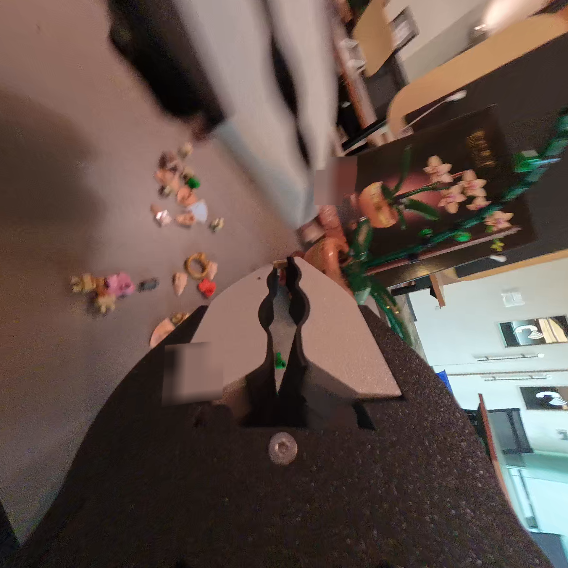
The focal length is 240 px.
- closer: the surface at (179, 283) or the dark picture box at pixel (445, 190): The surface at (179, 283)
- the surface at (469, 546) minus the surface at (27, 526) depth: -0.056 metres
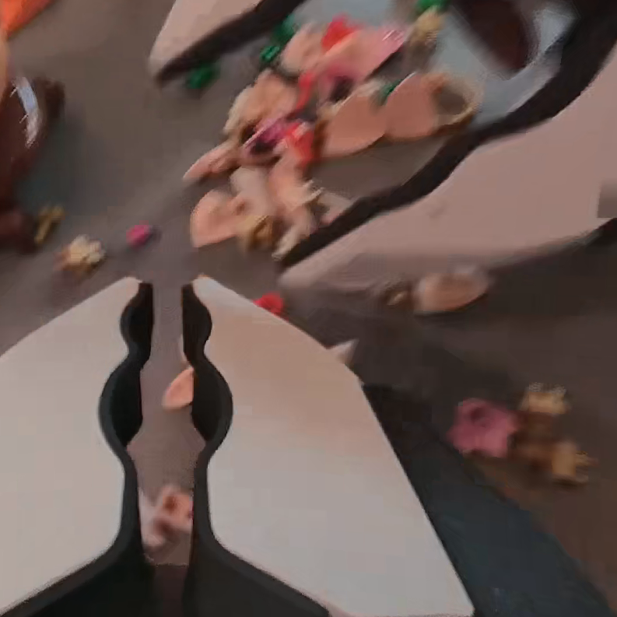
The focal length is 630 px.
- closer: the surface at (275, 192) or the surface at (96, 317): The surface at (96, 317)
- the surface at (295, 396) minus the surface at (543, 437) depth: -0.064 metres
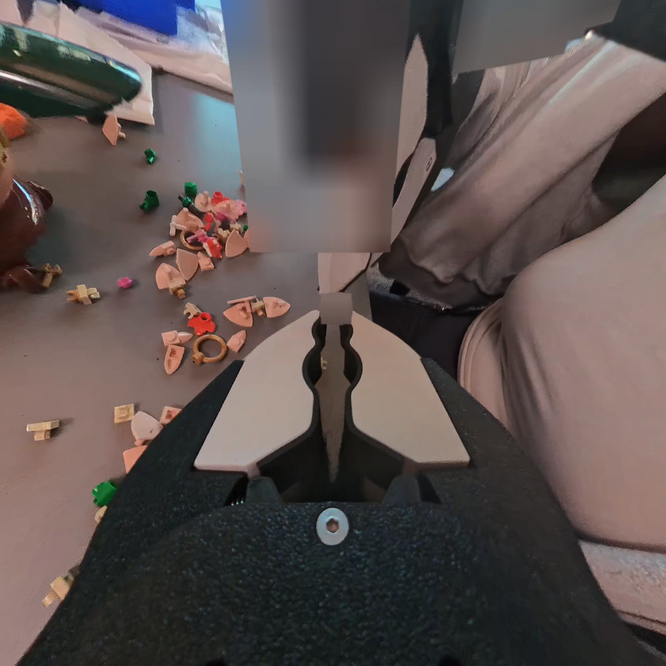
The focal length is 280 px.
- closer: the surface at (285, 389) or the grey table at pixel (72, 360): The surface at (285, 389)
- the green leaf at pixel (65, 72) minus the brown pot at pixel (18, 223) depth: -0.053 metres
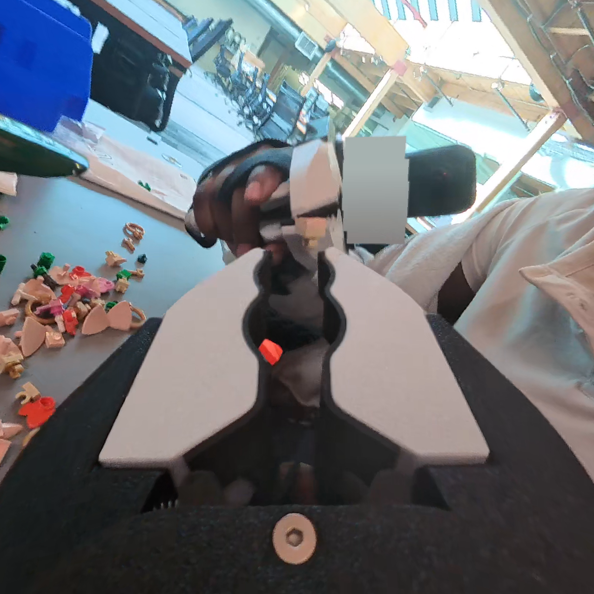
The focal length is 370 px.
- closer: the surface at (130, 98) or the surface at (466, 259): The surface at (466, 259)
